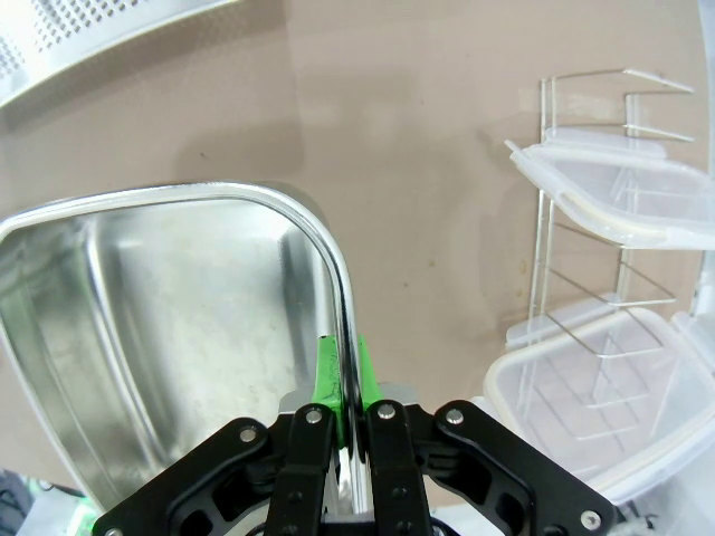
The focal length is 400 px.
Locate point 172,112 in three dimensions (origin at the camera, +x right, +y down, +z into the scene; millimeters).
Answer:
(-142, -125, 274)

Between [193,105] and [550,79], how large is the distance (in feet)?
0.905

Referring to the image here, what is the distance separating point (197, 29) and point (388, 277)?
0.248 metres

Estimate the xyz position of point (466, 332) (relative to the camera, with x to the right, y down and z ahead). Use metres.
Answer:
(0.093, 0.048, 0.339)

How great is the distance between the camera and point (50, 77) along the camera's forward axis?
0.835ft

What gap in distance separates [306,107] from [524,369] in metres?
0.259

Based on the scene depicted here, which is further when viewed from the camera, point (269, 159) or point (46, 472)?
point (46, 472)

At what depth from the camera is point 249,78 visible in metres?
0.269

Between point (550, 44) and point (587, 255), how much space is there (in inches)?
7.11

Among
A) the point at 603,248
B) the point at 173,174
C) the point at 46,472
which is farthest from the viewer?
the point at 46,472

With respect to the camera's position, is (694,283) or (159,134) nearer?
(159,134)

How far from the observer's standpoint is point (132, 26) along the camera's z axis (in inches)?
9.74

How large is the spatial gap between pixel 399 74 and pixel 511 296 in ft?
0.657

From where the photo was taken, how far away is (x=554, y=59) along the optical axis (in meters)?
0.264

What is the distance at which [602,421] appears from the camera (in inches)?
9.85

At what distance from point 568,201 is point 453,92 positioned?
0.463ft

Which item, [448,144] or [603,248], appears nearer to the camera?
[448,144]

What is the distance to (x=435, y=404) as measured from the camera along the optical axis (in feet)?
1.186

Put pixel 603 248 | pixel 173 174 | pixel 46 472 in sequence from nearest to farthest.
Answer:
pixel 173 174 → pixel 603 248 → pixel 46 472

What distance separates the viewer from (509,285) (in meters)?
0.325

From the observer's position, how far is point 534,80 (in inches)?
10.64

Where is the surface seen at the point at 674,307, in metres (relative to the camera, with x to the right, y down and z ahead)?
(0.334, 0.034, 0.336)

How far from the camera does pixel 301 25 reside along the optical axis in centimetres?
25.6
